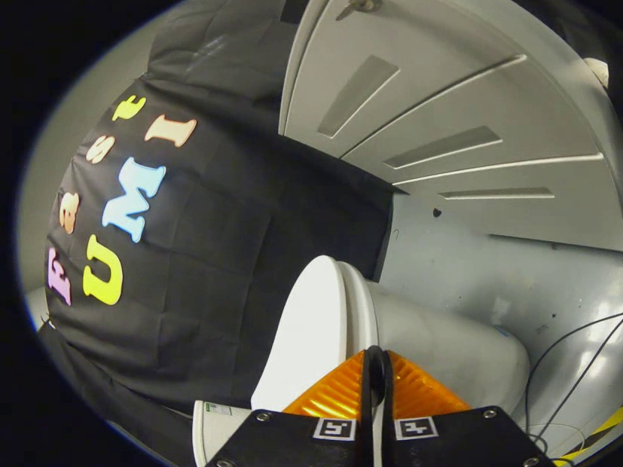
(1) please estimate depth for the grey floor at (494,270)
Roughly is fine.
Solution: Roughly 0.45 m.
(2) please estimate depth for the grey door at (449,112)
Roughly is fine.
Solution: Roughly 0.16 m.
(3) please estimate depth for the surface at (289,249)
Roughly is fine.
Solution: Roughly 0.99 m.
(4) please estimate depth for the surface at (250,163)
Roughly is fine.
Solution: Roughly 1.01 m.
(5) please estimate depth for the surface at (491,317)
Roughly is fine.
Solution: Roughly 0.41 m.
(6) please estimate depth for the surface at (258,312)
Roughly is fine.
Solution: Roughly 0.93 m.
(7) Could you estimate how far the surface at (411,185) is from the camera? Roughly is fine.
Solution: The camera is 0.41 m from the surface at (411,185).
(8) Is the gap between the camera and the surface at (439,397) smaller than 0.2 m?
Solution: yep
